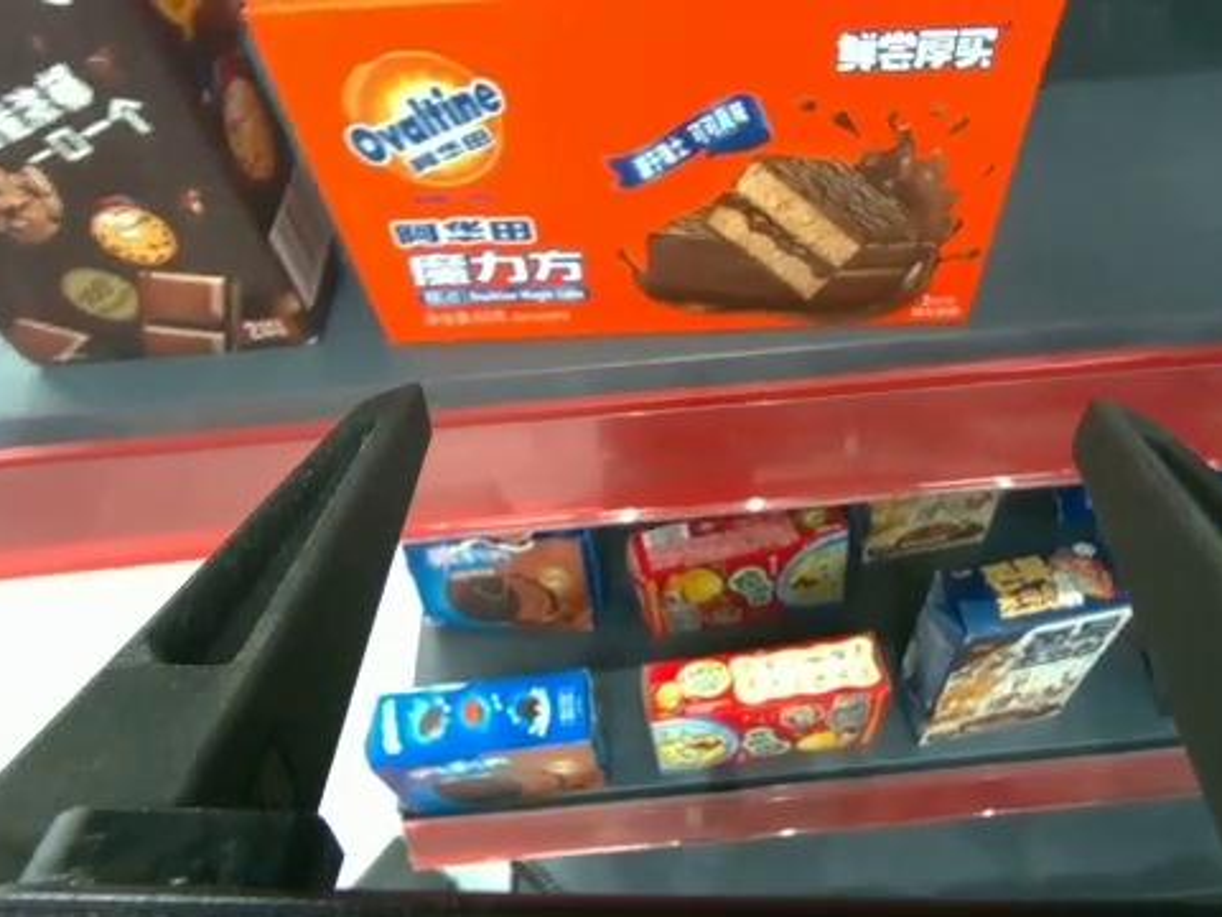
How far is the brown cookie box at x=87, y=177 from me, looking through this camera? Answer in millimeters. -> I'd estimate 192 mm.
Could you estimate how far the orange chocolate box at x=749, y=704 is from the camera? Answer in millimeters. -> Somewhere near 474 mm.
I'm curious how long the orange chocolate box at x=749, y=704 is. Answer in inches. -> It measures roughly 5.5 in.
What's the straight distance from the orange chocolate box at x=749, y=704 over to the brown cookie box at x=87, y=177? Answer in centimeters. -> They're about 39.1 cm apart.
